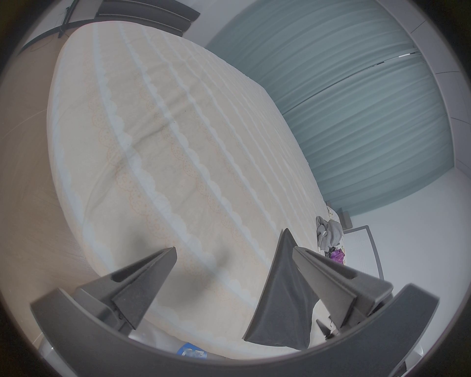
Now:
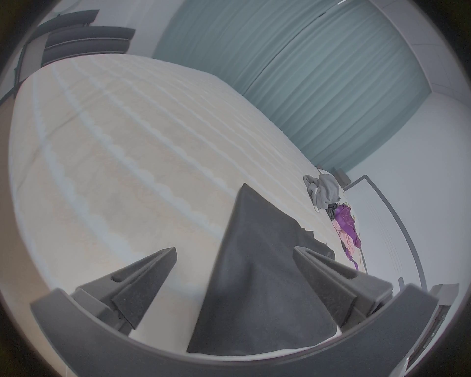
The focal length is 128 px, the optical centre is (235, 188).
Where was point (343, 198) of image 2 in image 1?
[341, 243]
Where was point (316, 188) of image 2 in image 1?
[324, 232]
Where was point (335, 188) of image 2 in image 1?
[339, 235]
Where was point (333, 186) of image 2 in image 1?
[338, 233]
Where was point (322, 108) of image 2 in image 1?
[350, 152]
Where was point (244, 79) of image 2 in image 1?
[289, 100]
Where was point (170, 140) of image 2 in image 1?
[248, 181]
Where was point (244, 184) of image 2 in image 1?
[286, 229]
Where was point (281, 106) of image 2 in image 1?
[314, 137]
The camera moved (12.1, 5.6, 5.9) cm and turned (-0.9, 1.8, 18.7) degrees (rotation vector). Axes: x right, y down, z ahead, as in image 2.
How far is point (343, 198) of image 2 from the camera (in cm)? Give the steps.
In image 1: (341, 243)
Lens distortion: too large to triangulate
Depth: about 82.0 cm
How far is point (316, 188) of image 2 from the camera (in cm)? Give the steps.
In image 1: (324, 232)
Lens distortion: too large to triangulate
Depth: about 49.8 cm
